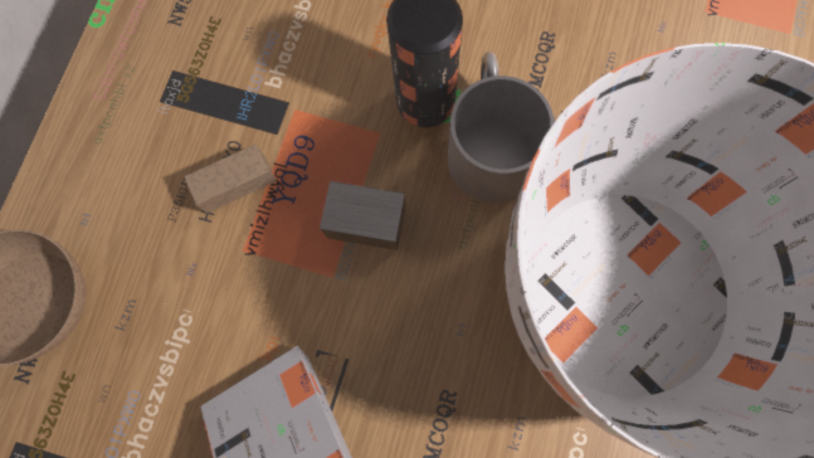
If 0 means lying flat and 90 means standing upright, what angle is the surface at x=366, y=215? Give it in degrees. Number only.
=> 0
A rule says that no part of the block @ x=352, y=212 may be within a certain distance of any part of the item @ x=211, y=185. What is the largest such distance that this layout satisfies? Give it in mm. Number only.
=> 54
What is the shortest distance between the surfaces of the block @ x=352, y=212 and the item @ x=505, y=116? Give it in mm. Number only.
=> 48
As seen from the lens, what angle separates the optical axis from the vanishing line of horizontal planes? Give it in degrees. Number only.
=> 76
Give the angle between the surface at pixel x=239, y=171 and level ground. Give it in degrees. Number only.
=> 0
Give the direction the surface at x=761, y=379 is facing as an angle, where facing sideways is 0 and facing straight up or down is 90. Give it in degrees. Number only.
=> 14
